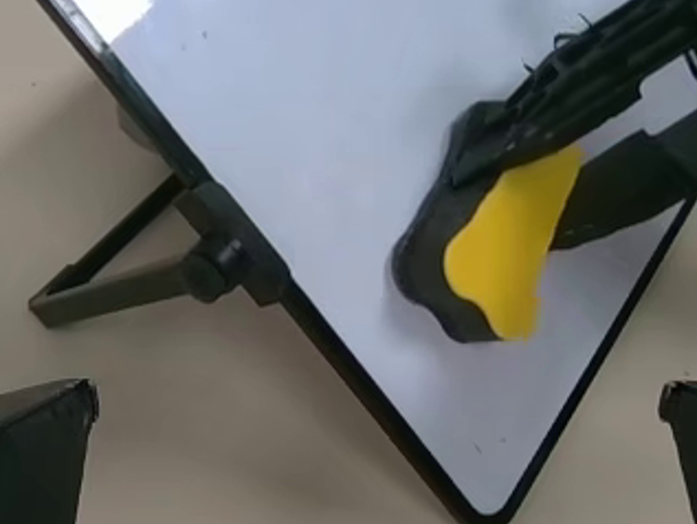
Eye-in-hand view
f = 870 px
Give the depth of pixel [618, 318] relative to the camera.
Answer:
About 261 millimetres from the camera.
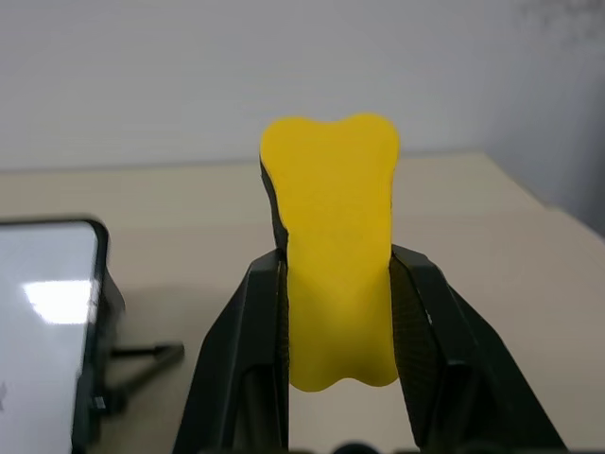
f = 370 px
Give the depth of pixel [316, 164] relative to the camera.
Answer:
About 94 millimetres from the camera.
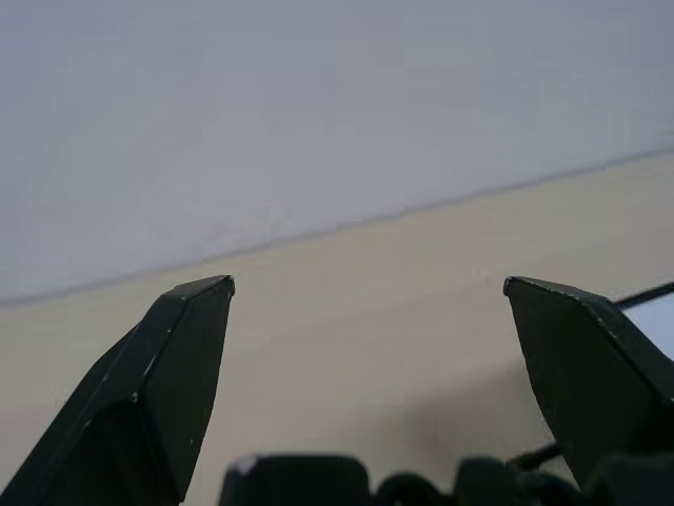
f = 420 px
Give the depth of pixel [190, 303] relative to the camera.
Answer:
About 76 millimetres from the camera.
